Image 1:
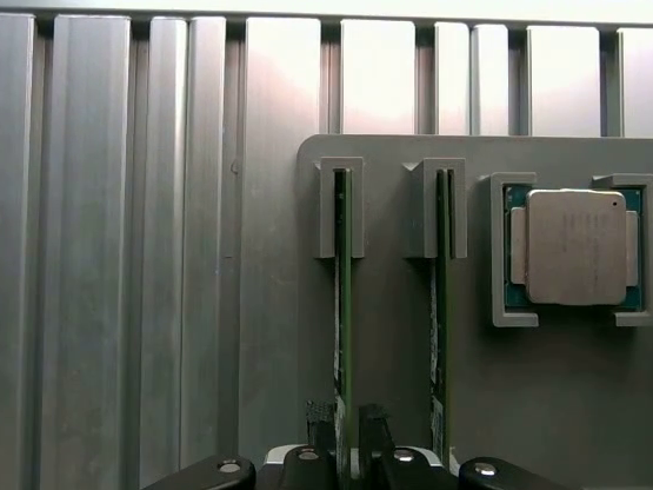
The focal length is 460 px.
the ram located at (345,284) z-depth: 157 mm
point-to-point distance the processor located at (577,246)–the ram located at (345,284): 88 mm
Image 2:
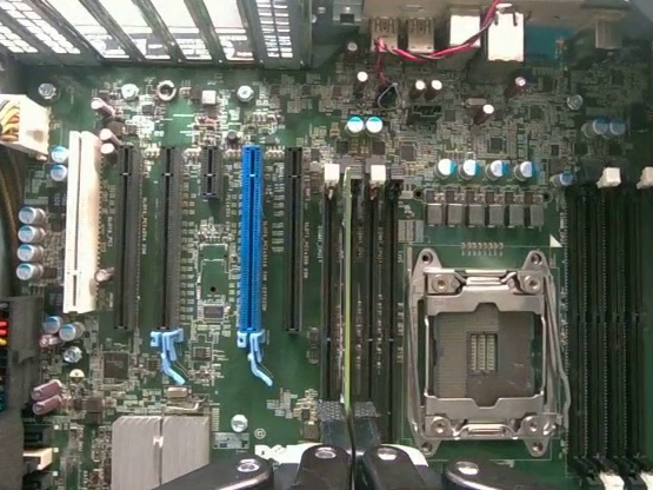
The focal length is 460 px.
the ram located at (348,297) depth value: 229 mm
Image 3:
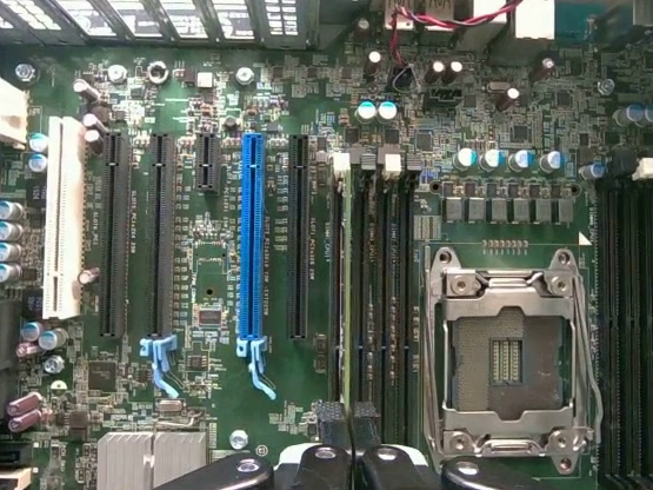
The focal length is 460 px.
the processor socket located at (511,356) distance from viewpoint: 211 mm
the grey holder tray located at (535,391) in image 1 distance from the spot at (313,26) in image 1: 174 mm
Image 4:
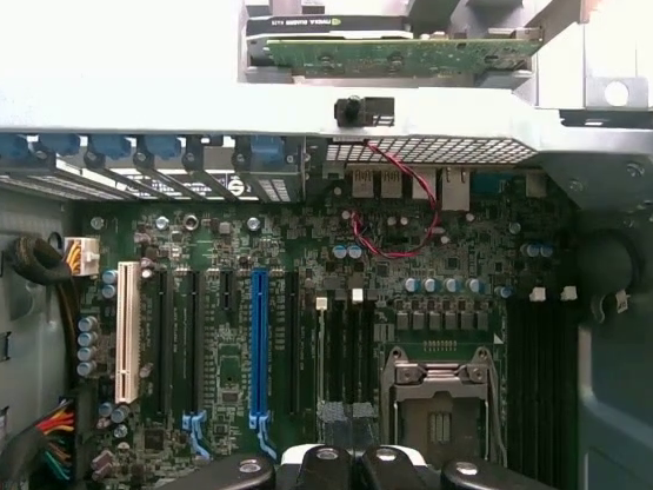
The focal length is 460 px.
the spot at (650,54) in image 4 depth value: 333 mm
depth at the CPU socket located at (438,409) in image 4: 296 mm
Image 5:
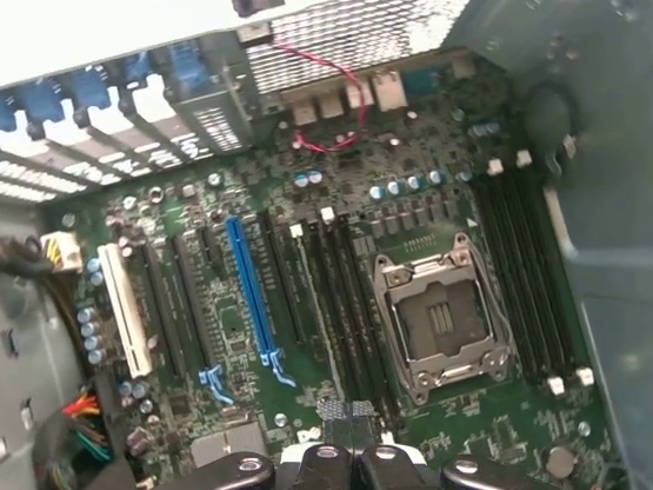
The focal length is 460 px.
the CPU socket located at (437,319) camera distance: 310 mm
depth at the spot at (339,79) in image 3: 215 mm
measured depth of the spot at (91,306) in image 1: 187 mm
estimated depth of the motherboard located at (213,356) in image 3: 208 mm
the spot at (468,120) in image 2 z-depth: 239 mm
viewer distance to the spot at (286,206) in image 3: 212 mm
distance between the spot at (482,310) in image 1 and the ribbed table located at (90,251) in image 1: 160 mm
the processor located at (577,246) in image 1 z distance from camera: 171 mm
